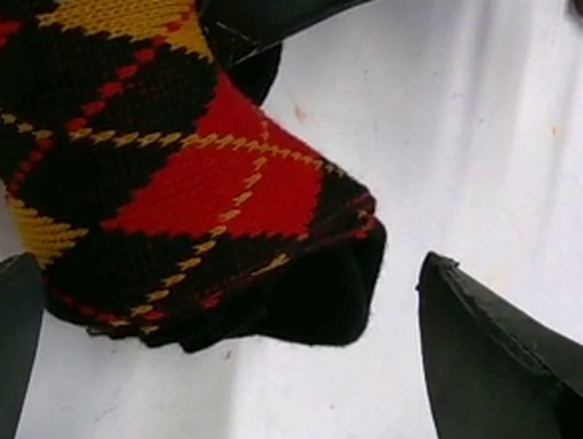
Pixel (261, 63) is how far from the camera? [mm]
186
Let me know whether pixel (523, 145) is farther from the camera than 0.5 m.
No
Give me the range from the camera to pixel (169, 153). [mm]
138
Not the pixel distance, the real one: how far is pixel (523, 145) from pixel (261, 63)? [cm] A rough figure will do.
17
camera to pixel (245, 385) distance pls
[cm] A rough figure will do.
24
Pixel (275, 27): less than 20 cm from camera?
Yes
